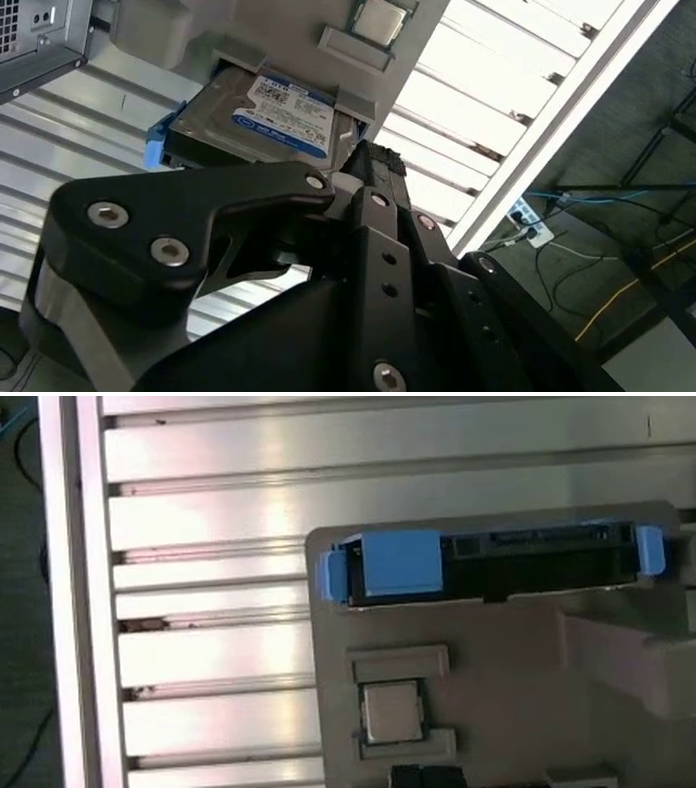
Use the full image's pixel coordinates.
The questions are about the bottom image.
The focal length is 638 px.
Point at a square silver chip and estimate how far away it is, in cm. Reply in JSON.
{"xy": [389, 713], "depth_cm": 35.3}
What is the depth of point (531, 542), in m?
0.219
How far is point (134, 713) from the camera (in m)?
0.368
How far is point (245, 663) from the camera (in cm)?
37.1
